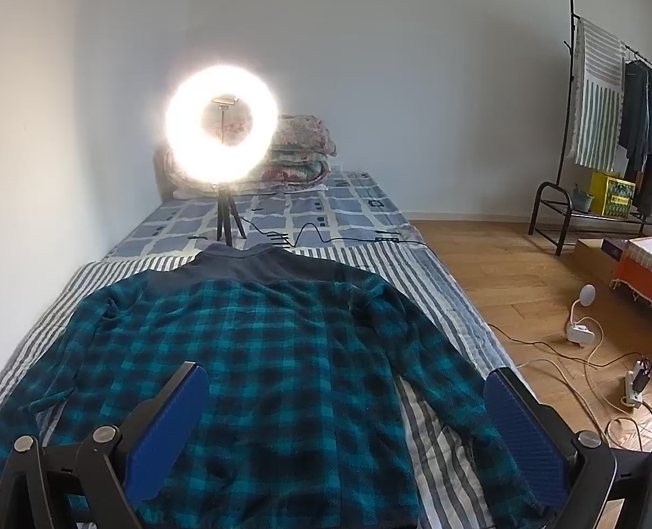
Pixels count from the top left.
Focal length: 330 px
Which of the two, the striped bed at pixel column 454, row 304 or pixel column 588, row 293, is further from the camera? I'd go with pixel column 588, row 293.
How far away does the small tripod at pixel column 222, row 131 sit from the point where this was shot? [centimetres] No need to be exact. It's about 80 cm away.
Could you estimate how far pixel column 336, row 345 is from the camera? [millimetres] Roughly 517 mm from the viewpoint.
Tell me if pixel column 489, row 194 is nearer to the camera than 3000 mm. yep
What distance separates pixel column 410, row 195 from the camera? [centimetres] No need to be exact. Its depth is about 200 cm.
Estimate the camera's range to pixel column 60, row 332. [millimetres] The camera is 502 mm from pixel column 60, row 332.
